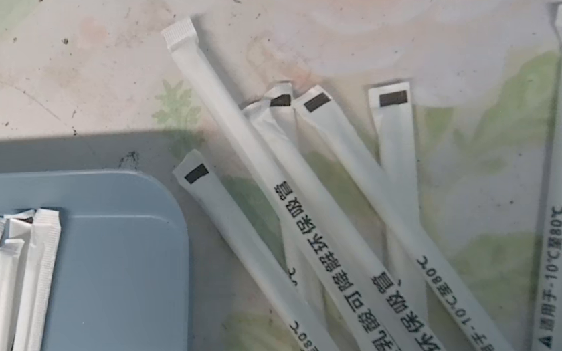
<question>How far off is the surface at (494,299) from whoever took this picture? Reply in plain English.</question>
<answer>It's 19.3 cm away.</answer>
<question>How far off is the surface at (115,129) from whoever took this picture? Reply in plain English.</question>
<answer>It's 20.8 cm away.</answer>
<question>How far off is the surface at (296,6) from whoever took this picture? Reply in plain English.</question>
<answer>It's 22.0 cm away.</answer>
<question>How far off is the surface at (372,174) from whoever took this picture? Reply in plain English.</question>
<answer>It's 19.5 cm away.</answer>
